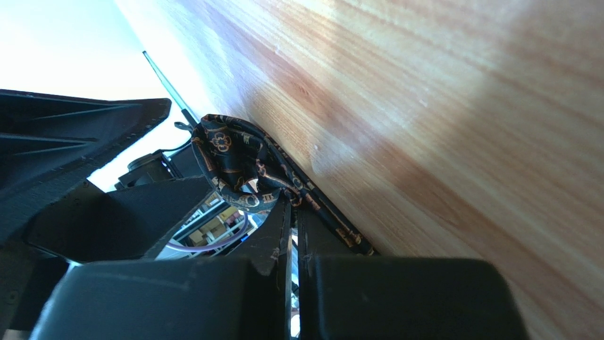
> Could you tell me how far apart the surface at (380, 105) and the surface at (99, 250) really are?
Roughly 7.6 inches.
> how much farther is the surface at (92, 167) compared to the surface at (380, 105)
2.8 inches more distance.
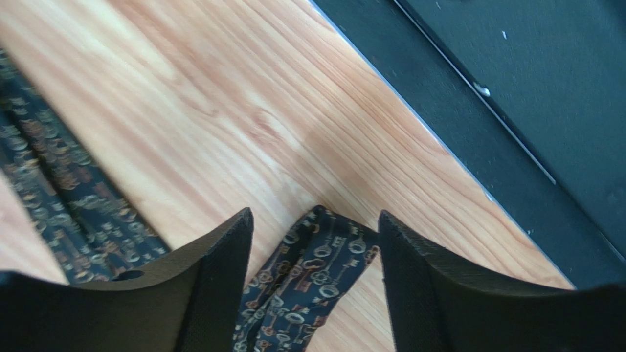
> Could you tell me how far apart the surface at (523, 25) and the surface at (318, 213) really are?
Roughly 5.0 inches.
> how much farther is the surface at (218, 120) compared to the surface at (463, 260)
3.2 inches more distance.
